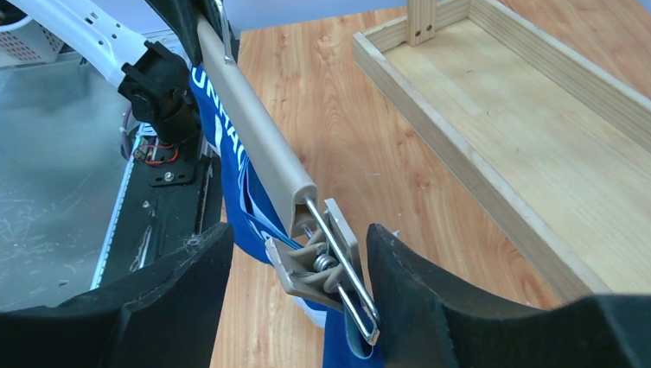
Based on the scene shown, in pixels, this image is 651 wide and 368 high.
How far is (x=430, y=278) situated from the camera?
0.090 meters

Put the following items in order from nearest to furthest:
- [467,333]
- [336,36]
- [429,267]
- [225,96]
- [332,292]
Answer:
[467,333] < [429,267] < [332,292] < [225,96] < [336,36]

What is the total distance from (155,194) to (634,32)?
78.3 cm

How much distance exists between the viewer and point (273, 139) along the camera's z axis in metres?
0.146

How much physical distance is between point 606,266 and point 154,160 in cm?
59.6

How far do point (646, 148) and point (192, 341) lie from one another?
582mm

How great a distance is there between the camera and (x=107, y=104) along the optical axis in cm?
66.6

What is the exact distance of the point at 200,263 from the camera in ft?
0.341

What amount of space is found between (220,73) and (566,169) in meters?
0.458

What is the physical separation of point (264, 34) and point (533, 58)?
0.474m

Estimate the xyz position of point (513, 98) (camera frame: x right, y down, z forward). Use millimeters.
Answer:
(275, -124, 547)

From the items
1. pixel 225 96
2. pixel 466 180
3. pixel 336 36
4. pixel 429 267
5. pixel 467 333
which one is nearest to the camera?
pixel 467 333

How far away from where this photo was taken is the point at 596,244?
0.417 m

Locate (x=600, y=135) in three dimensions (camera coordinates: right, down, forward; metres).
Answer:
(0.361, -0.064, 0.494)

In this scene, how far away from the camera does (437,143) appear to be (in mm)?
496

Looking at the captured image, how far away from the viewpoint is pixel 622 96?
473mm

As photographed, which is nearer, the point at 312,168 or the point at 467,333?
the point at 467,333

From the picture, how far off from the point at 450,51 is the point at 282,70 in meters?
0.288

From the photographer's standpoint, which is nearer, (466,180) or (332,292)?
(332,292)

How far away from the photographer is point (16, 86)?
73.7 cm

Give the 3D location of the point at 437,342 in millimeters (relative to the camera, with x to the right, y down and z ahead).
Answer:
(20, 28, 66)

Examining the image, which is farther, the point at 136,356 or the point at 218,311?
the point at 218,311

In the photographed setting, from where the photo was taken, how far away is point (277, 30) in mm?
727
